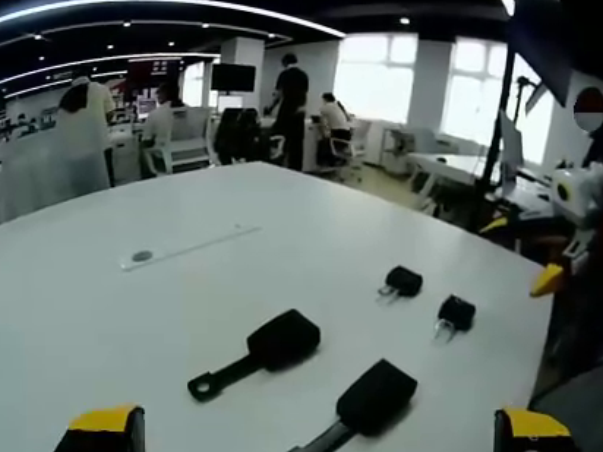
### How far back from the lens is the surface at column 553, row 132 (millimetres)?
Around 2906 millimetres.

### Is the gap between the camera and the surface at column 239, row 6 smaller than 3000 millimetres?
No

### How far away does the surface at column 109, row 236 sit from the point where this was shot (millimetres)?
584 millimetres or so.

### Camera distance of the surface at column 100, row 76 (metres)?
Roughly 4.831 metres.

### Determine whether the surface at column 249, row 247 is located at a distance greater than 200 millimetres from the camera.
Yes

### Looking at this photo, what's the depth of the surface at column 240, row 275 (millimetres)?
Close to 480 millimetres.

